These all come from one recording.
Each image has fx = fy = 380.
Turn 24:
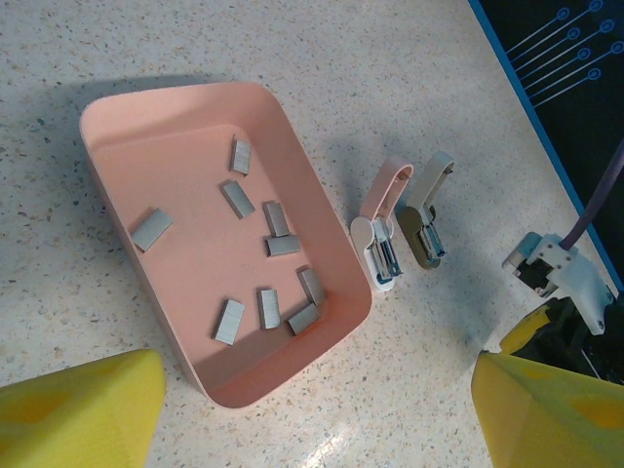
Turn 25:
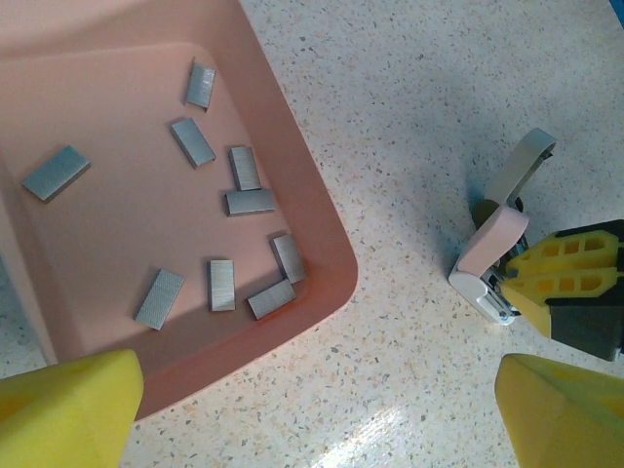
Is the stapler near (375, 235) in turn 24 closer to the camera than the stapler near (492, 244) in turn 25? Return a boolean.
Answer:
false
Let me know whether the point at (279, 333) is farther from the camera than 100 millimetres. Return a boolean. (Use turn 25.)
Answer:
true
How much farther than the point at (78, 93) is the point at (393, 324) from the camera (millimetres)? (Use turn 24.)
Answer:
89
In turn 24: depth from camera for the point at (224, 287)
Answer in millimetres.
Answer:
248
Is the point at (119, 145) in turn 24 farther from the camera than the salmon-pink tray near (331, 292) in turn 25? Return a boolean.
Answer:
true
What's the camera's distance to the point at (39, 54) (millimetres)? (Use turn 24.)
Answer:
229
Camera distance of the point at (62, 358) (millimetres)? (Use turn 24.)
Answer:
191
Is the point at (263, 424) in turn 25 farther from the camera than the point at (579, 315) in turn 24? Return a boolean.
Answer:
false
